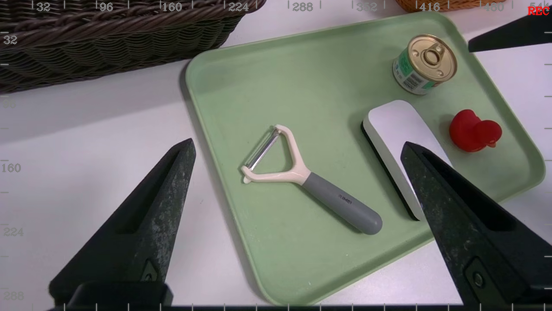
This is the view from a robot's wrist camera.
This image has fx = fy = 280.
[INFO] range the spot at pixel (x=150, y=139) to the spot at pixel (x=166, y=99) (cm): 4.6
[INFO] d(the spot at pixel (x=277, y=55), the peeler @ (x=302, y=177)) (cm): 15.2
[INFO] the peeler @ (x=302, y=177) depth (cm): 26.8
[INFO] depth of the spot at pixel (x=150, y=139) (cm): 26.8
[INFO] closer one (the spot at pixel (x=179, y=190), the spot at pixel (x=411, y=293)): spot at pixel (x=179, y=190)
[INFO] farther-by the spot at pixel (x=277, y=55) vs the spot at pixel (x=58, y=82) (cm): 6.6
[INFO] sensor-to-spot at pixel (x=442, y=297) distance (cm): 27.1
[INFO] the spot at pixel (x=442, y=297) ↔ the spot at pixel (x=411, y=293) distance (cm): 3.4
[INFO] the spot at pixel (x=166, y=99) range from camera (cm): 28.5
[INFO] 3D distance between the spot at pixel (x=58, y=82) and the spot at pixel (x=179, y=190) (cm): 24.8
